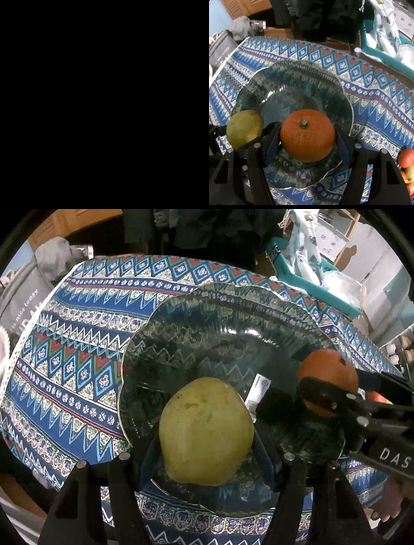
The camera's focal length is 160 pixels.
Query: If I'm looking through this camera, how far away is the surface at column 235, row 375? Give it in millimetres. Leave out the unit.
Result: 185
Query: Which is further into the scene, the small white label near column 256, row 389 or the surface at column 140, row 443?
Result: small white label near column 256, row 389
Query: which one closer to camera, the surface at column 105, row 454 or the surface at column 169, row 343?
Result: surface at column 105, row 454
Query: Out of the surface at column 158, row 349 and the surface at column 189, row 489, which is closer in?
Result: surface at column 189, row 489
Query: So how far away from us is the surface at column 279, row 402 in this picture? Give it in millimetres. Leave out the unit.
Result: 175
